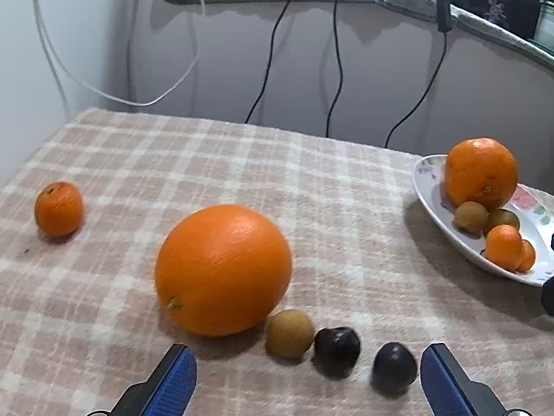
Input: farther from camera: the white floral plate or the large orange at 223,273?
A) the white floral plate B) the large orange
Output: A)
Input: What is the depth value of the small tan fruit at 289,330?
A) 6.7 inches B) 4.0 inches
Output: A)
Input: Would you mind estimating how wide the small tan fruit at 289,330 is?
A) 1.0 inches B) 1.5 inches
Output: A)
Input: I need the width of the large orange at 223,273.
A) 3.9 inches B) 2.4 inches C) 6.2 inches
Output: B)
